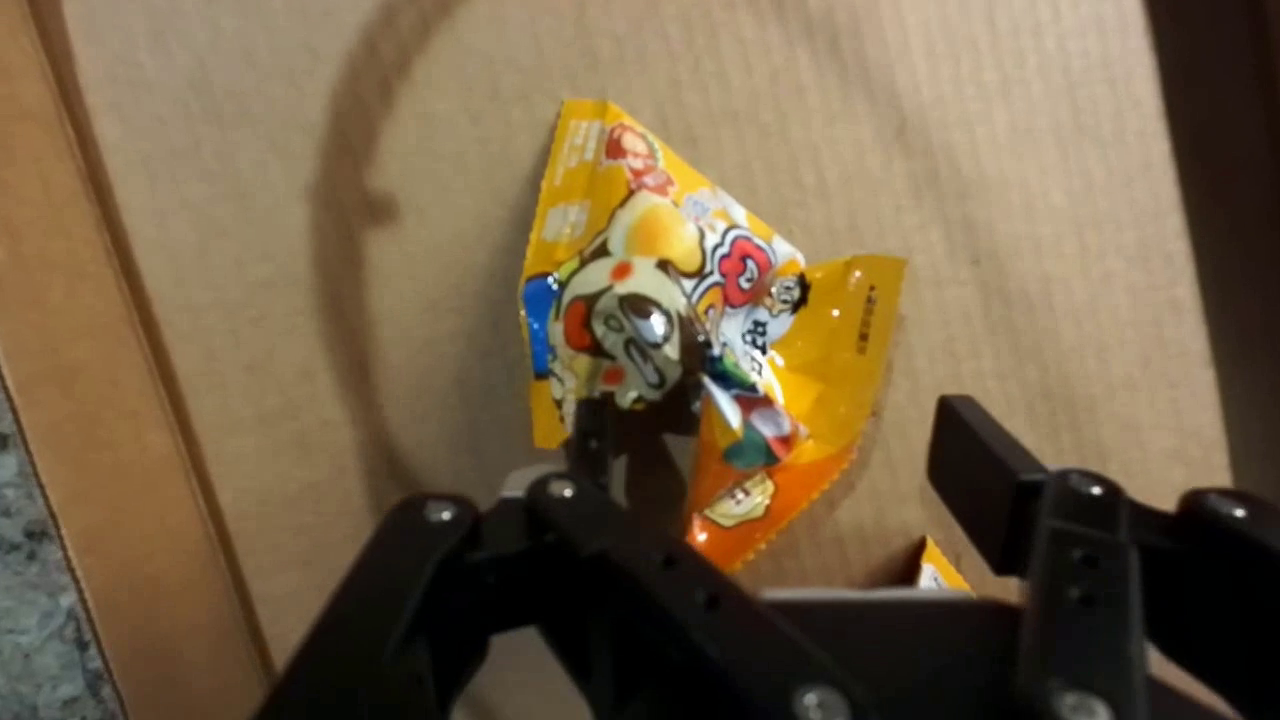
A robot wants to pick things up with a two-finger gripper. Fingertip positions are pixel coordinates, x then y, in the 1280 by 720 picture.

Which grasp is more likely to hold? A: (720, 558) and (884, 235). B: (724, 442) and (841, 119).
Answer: A

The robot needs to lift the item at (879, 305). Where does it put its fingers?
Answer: [[626, 478], [890, 236]]

